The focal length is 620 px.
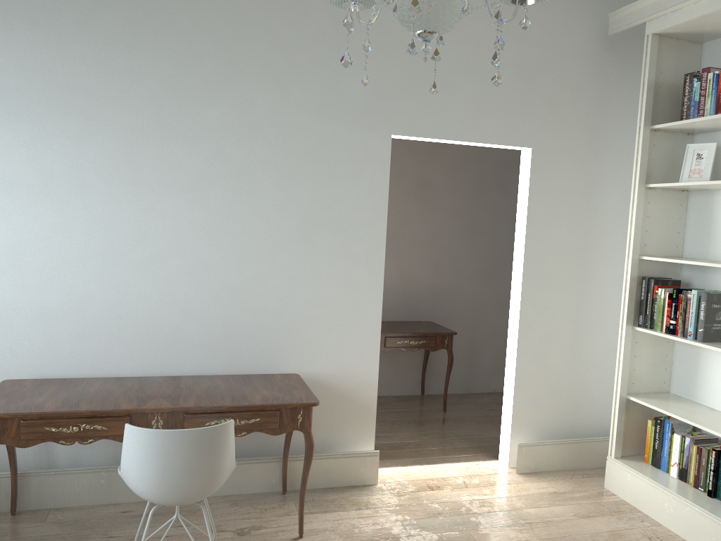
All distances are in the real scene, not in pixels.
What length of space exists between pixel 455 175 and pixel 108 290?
10.5ft

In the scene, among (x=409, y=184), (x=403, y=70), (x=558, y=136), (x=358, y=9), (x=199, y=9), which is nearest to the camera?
(x=358, y=9)

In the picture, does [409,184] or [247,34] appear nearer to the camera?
[247,34]

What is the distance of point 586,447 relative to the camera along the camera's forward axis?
3999mm

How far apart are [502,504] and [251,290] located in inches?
71.1

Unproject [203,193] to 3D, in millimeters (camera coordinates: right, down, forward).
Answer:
(-820, -404, 3270)

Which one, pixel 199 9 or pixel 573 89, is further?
pixel 573 89

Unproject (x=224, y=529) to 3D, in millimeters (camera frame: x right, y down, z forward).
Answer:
(-651, 1243, 3000)

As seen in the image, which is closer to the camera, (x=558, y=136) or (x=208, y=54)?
(x=208, y=54)

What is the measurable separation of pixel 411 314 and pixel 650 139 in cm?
249

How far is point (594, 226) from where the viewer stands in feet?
13.0

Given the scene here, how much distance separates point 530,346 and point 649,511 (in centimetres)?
111

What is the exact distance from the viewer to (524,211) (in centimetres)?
385

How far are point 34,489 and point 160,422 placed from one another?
3.06ft

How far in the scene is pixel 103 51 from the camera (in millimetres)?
3070

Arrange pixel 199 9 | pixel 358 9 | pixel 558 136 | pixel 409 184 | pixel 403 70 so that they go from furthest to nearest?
1. pixel 409 184
2. pixel 558 136
3. pixel 403 70
4. pixel 199 9
5. pixel 358 9

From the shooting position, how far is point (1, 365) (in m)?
3.07

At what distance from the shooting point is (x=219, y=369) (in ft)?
11.1

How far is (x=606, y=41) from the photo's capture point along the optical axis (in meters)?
3.87

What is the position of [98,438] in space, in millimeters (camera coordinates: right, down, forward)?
(-1111, 712, 2646)

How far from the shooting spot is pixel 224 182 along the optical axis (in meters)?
3.29

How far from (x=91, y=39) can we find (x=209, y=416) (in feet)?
6.26

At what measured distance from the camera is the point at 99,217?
10.3ft
